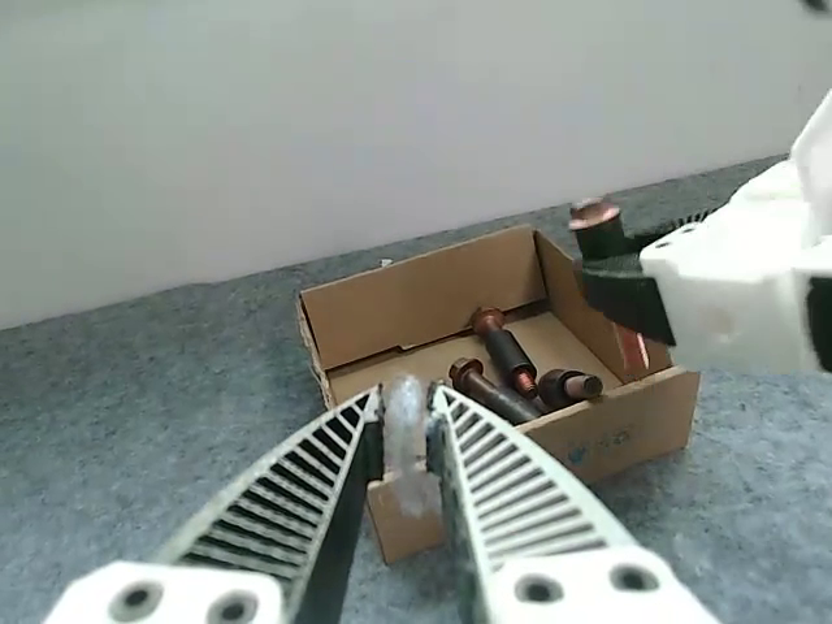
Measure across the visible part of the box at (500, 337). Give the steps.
Actual size ≈ 20.1 cm
Opposite edges: (323, 286), (696, 395)
Size in pixels = √((696 − 323)² + (395 − 286)²) = 389 px
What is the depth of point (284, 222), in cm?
46.7
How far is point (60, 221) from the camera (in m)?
0.433
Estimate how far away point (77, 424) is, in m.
0.354
